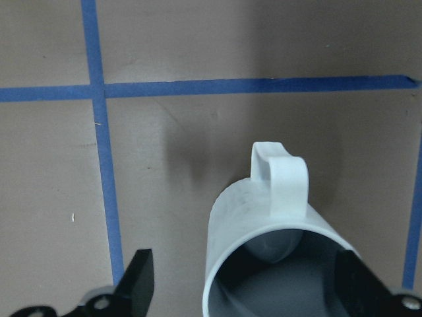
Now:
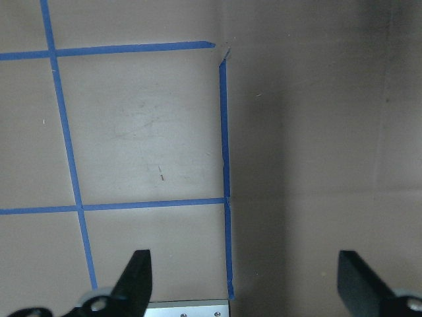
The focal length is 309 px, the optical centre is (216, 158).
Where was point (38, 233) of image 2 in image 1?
out of view
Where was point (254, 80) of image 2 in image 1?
out of view
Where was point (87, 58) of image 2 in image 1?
[165, 102]
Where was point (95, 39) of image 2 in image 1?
[186, 66]
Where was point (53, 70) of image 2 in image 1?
[98, 124]
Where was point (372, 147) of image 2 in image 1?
out of view
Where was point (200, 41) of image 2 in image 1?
[389, 75]
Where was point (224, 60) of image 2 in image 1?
out of view
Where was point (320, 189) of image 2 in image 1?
out of view
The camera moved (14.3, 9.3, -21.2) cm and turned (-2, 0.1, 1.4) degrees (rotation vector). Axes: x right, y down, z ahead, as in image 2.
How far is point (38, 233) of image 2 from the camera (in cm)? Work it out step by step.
In image 1: out of view, so can't triangulate
Depth by eye: about 50.6 cm
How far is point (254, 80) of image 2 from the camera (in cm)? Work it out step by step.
In image 1: out of view, so can't triangulate
Depth by eye: about 44.3 cm
